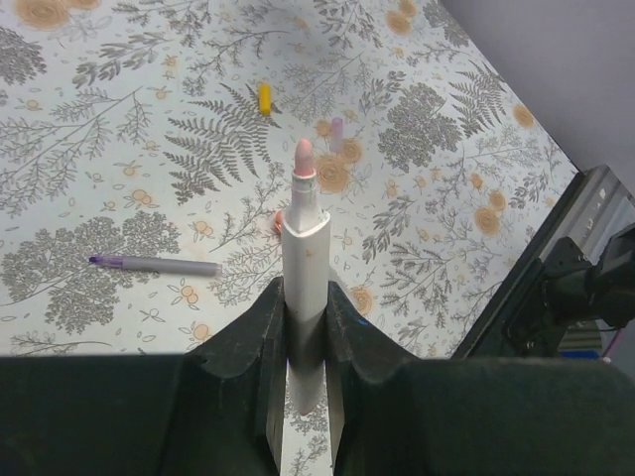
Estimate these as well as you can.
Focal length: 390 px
In the depth comparison of the purple pen at [155, 264] and the bare-tipped pink pen at [305, 232], the closer one is the bare-tipped pink pen.
In camera coordinates, the yellow cap at [264, 95] has a depth of 41 centimetres.
The vector from the surface at [518, 274] to the purple pen at [155, 264] has a length of 43 centimetres.
A string stretched from the yellow cap at [264, 95] to the surface at [458, 244] would measure 28 centimetres.
Of the surface at [150, 57] and the surface at [372, 121], the lower depth value goes to the surface at [150, 57].
Going straight from the surface at [211, 333] to the surface at [150, 57] covers 28 centimetres.
The range from the camera to the surface at [482, 276] is 47 centimetres.
